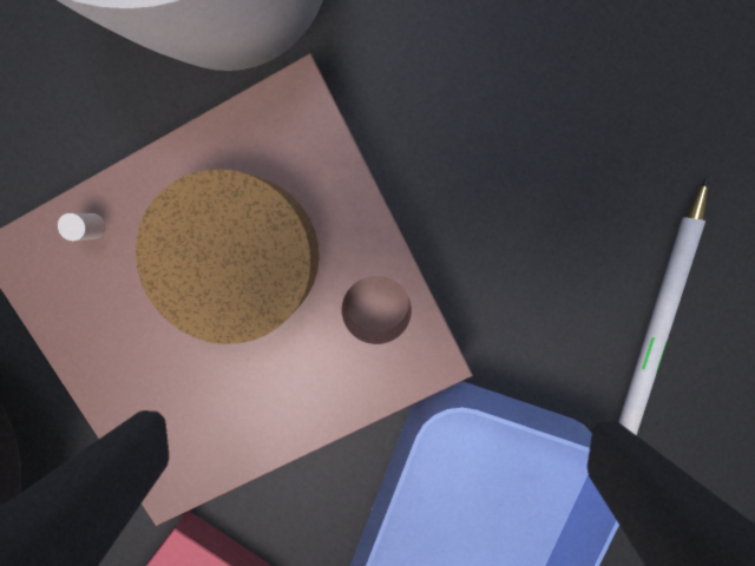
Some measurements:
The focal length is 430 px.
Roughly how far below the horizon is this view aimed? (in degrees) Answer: 81 deg
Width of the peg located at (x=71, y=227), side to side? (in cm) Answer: 1 cm
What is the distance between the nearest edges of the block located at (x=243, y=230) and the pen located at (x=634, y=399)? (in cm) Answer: 7 cm
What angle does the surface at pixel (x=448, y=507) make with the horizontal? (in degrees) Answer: 0 deg
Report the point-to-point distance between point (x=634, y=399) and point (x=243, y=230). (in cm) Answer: 16 cm
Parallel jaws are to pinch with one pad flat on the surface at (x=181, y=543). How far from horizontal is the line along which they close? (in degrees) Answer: 89 deg
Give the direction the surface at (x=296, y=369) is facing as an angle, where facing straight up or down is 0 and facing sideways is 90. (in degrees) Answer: 0 deg
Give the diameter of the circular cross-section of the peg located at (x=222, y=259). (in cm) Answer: 5 cm
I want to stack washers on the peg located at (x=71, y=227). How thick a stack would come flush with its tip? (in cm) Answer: 1 cm
